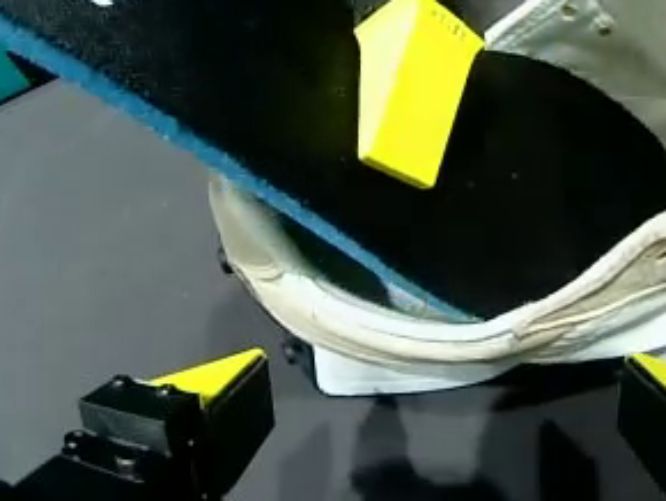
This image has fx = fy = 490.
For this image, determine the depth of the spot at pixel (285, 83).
9.0cm
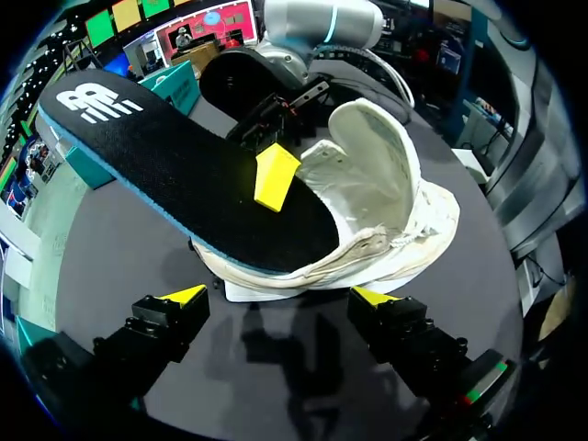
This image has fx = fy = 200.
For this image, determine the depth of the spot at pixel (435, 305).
15.9cm
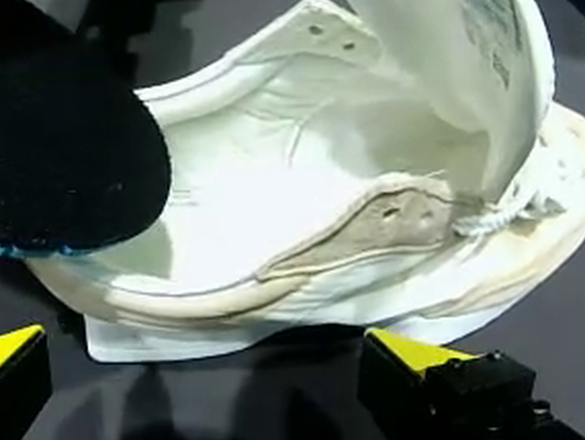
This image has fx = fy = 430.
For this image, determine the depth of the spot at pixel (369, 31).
13.6cm
